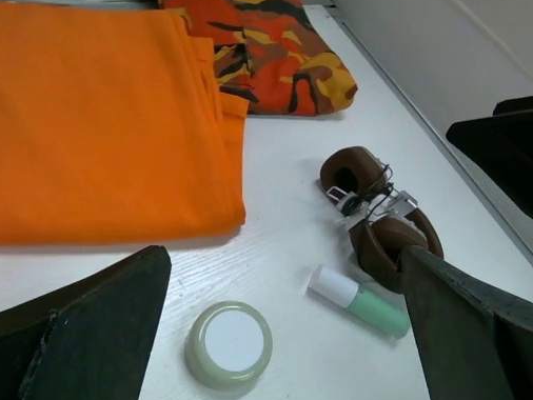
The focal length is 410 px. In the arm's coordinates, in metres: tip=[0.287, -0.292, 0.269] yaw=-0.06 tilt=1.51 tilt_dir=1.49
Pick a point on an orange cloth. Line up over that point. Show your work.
Orange cloth: at (101, 137)
Where the gripper would land: (172, 394)
Gap right in the picture: about -0.113 m
Gap up in the picture: about 0.220 m
Picture right, in the arm's axes = (cos(yaw), sin(yaw)) = (cos(-0.06), sin(-0.06)) = (0.998, -0.060)
Picture up, in the arm's axes = (-sin(yaw), cos(yaw)) = (0.060, 0.998)
Move = gap right * picture right + gap up * picture up = -0.113 * (0.998, -0.060) + 0.220 * (0.060, 0.998) = (-0.100, 0.226) m
Goal = tip + move = (0.287, -0.292) + (-0.100, 0.226) = (0.187, -0.066) m
Distance to move = sqrt((-0.100)^2 + 0.226^2) = 0.247 m
Already lined up (within 0.02 m)? 0.247 >= 0.02, so no
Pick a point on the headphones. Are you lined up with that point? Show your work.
Headphones: at (354, 179)
Where the gripper would land: (172, 394)
Gap right in the picture: about 0.167 m
Gap up in the picture: about 0.246 m
Picture right, in the arm's axes = (cos(yaw), sin(yaw)) = (cos(-0.06), sin(-0.06)) = (0.998, -0.060)
Picture up, in the arm's axes = (-sin(yaw), cos(yaw)) = (0.060, 0.998)
Move = gap right * picture right + gap up * picture up = 0.167 * (0.998, -0.060) + 0.246 * (0.060, 0.998) = (0.181, 0.235) m
Goal = tip + move = (0.287, -0.292) + (0.181, 0.235) = (0.468, -0.057) m
Distance to move = sqrt(0.181^2 + 0.235^2) = 0.297 m
Lined up (within 0.02 m)? 0.297 >= 0.02, so no
